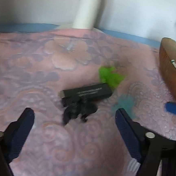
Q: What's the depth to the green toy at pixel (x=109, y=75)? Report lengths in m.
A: 0.201 metres
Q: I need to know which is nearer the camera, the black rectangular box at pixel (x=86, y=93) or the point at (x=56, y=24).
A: the black rectangular box at pixel (x=86, y=93)
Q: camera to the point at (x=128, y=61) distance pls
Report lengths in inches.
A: 9.9 inches
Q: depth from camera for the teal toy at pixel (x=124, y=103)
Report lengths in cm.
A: 19.6 centimetres
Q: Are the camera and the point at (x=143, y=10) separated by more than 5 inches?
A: yes
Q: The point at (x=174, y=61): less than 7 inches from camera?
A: no
